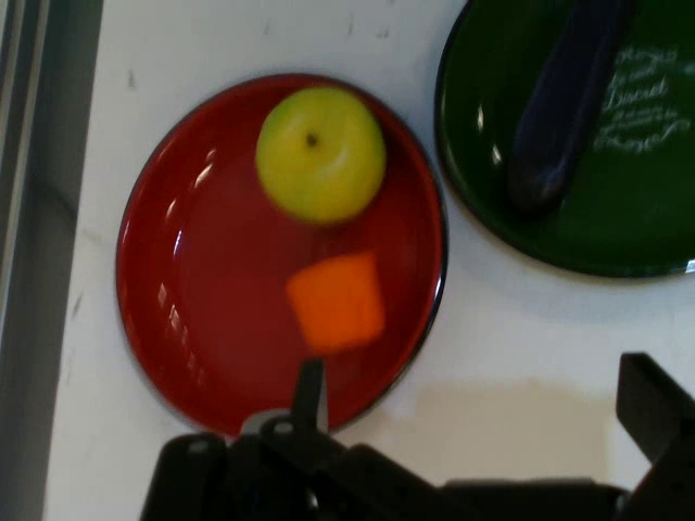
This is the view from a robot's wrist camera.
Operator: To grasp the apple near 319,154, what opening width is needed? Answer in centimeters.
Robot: approx. 8 cm
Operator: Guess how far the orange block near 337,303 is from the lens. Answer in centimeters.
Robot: approx. 40 cm
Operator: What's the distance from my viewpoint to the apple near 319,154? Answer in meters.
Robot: approx. 0.40 m
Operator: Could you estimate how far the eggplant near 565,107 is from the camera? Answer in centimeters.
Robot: approx. 38 cm
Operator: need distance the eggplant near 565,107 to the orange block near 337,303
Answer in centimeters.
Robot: approx. 18 cm
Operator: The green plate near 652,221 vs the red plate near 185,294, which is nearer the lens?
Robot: the green plate
